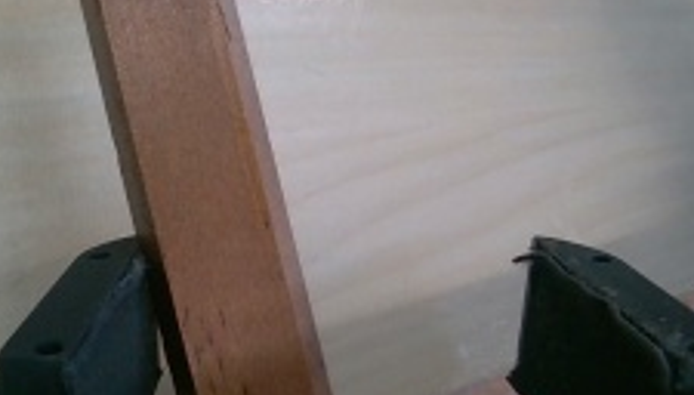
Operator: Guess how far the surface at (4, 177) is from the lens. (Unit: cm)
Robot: 12.9
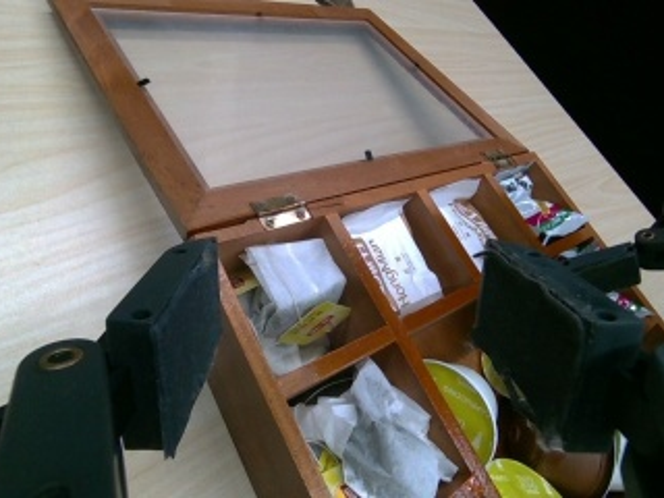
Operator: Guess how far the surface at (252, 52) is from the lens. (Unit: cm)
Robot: 32.2
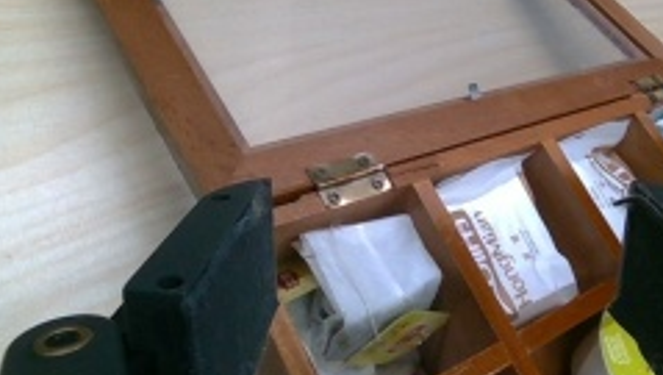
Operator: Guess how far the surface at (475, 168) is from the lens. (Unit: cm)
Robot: 20.9
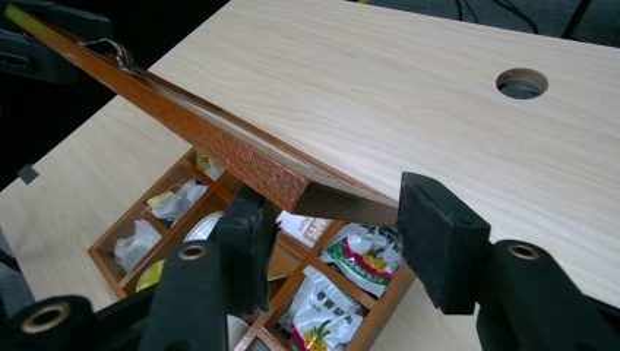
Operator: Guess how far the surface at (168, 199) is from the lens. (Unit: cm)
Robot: 31.8
